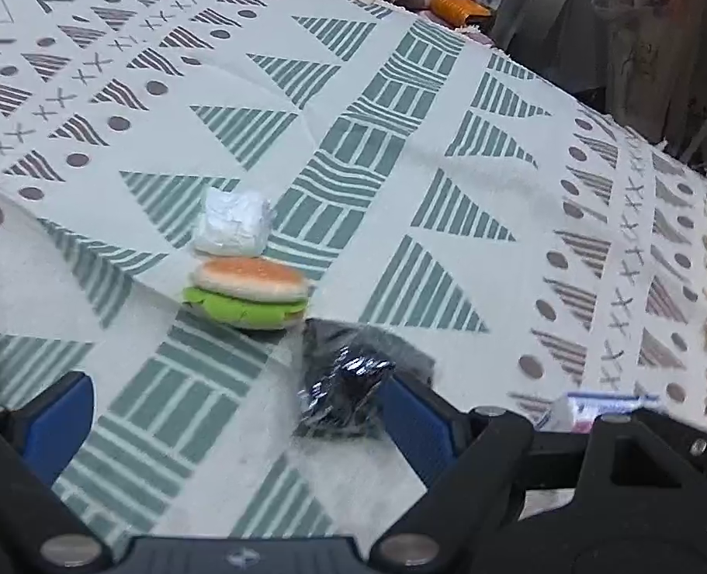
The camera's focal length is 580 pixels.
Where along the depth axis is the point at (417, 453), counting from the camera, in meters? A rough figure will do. Close to 0.12 m.
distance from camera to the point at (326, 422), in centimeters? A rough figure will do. Approximately 26 cm.
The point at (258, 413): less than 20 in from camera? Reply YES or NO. YES
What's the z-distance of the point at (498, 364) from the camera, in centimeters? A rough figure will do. 33 cm from the camera.
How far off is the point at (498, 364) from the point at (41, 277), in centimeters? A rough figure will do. Somewhere around 27 cm.
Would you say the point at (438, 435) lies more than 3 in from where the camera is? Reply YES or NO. YES
